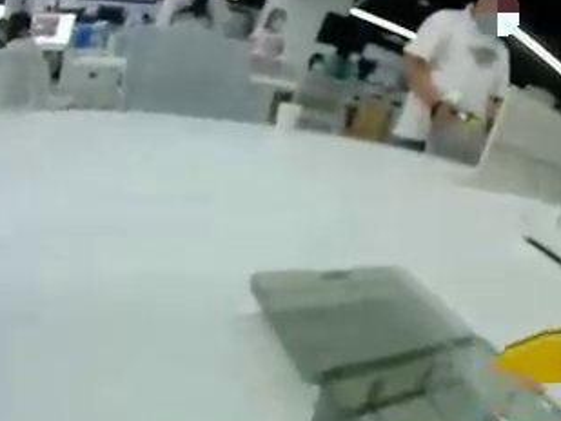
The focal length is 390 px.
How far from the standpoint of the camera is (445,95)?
1.494 meters

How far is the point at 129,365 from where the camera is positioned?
0.254 meters

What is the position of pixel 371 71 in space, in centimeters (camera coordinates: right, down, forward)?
(100.0, -170.5, 439.1)

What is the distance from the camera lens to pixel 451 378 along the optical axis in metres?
0.287

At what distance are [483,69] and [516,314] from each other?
1.430 metres

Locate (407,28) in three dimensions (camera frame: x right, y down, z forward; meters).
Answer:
(1.524, -2.522, 4.612)

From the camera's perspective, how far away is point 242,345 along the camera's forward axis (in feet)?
0.977

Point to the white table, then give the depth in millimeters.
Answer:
(51, 260), 351 millimeters

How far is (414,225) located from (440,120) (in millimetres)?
1059

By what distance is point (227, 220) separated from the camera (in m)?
0.508

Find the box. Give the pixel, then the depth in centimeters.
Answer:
[405,405], 25.8 centimeters

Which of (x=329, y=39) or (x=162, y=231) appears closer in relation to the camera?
(x=162, y=231)

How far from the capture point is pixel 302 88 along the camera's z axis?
308.7 cm

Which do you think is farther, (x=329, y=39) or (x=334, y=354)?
(x=329, y=39)

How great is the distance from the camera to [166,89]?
1.154m

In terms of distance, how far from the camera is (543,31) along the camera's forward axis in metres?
3.830

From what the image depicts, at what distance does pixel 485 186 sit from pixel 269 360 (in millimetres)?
1136

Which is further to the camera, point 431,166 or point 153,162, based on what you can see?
point 431,166

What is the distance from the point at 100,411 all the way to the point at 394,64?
15.586 feet
